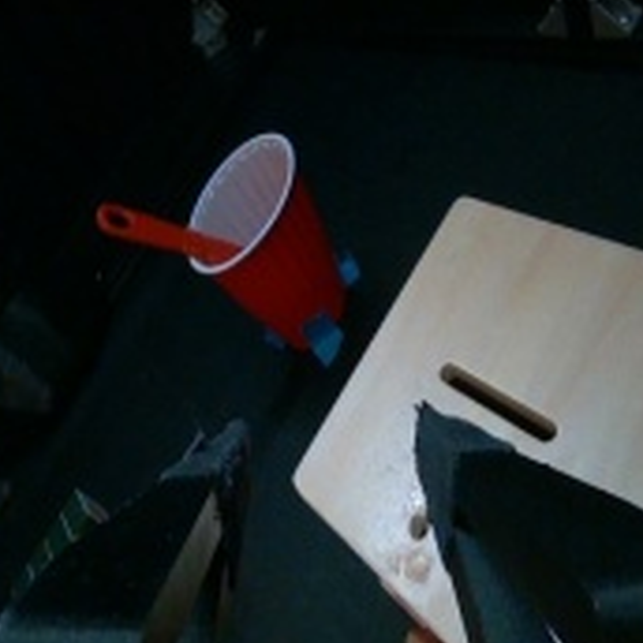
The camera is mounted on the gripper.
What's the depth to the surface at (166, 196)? 55.0 centimetres
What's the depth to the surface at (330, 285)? 37.3 centimetres
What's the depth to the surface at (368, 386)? 24.1 centimetres
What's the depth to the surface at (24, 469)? 53.1 centimetres
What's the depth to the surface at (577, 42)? 37.2 centimetres
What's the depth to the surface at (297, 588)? 32.8 centimetres
